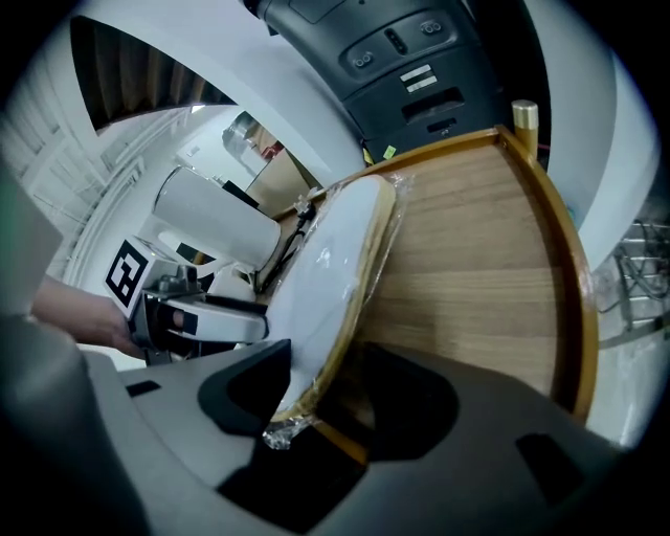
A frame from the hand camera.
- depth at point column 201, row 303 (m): 0.132
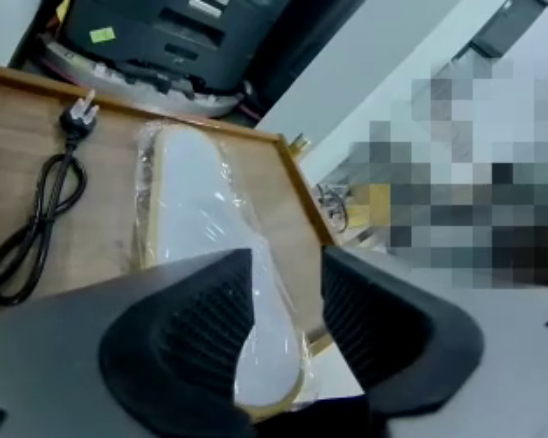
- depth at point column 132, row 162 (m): 0.247
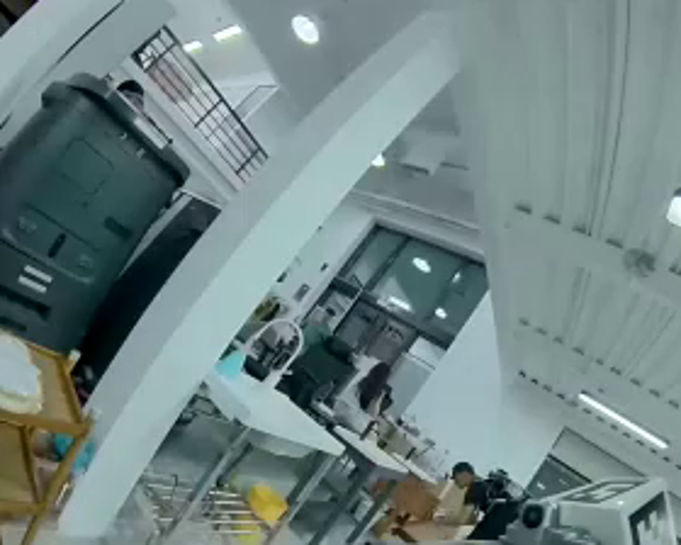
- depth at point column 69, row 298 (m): 1.142
